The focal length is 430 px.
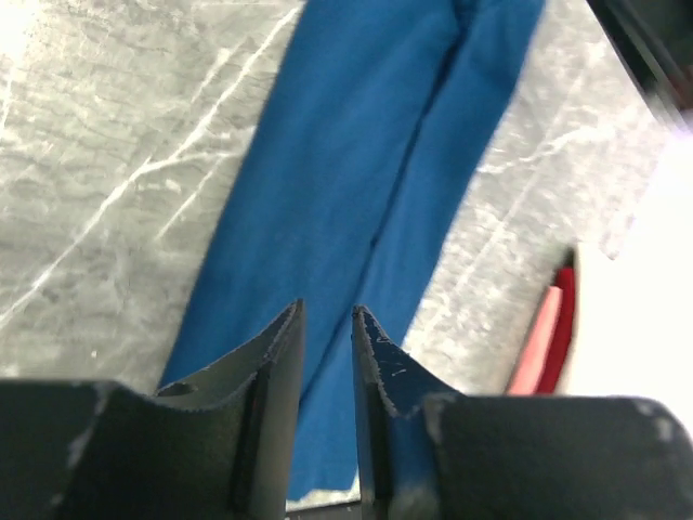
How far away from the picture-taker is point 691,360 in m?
0.655

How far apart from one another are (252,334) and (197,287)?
5.0 cm

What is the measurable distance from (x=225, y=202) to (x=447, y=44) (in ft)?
0.664

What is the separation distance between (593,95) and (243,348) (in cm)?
56.0

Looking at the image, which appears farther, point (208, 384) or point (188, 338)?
point (188, 338)

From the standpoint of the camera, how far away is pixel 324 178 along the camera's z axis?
0.276 m

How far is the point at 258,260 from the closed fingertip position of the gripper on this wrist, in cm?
12.8

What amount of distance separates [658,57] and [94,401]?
0.741 feet

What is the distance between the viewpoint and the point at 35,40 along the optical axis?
174 mm

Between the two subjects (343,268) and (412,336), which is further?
(412,336)

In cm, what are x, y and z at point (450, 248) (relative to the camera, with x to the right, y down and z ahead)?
(10.0, -1.3, 40.2)

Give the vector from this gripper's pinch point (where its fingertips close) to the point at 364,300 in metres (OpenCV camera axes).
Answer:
(0.021, 0.012, 0.181)

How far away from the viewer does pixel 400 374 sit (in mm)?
86

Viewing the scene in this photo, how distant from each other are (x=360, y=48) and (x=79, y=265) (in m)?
0.207

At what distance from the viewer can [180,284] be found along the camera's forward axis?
0.796 ft

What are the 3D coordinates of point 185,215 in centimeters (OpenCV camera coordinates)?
(-8.8, -2.6, 23.3)

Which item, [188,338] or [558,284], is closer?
[188,338]

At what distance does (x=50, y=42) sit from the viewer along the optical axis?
0.177 metres

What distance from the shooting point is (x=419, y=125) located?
12.53 inches

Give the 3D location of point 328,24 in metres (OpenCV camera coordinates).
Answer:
(-0.010, -0.143, 0.252)

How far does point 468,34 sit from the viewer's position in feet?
1.031

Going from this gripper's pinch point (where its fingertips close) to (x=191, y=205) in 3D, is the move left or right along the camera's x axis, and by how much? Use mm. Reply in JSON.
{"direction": "left", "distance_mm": 79}

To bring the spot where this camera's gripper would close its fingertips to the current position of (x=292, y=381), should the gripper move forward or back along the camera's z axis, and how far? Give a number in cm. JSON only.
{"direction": "back", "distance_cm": 1.9}

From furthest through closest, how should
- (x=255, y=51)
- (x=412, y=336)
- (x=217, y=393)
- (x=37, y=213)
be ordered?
(x=412, y=336), (x=255, y=51), (x=37, y=213), (x=217, y=393)

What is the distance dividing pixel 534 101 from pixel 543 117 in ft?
0.087

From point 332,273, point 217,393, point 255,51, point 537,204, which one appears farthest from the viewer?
point 537,204

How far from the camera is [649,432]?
3.2 centimetres
